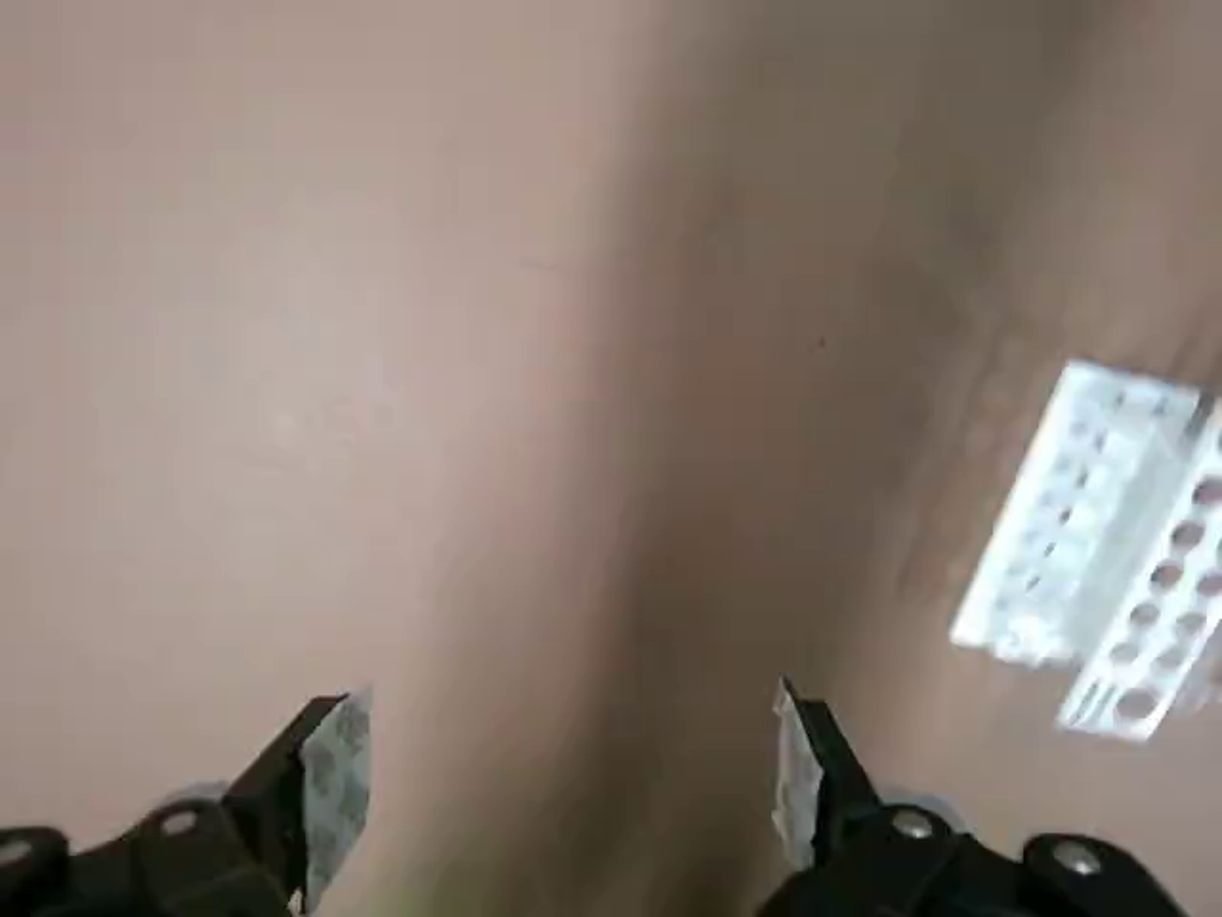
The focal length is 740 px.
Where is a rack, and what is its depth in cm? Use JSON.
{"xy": [1108, 553], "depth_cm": 48.8}
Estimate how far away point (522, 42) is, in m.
0.40
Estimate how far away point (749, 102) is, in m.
0.42
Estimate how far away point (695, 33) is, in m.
0.40
